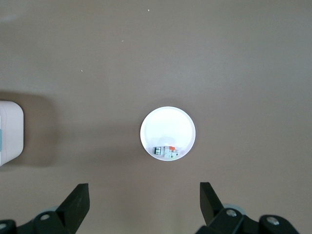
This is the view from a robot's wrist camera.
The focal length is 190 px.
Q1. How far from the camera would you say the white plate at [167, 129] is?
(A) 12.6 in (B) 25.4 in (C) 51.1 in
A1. (B)

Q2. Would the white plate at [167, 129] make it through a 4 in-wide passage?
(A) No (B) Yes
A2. (A)

